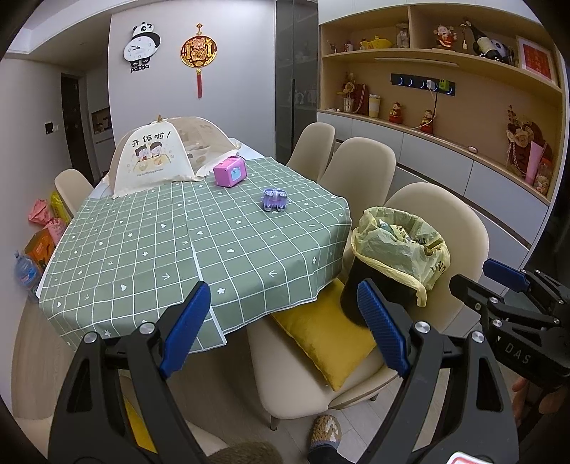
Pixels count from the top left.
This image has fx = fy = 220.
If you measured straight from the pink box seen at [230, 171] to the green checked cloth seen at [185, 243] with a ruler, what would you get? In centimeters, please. 30.1
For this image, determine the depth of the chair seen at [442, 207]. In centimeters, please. 45.9
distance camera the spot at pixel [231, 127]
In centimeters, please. 214.4
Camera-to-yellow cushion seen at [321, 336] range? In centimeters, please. 50.7
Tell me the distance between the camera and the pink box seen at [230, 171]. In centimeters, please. 66.3
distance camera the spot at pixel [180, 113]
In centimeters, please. 182.7
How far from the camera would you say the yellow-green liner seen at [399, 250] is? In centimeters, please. 35.9
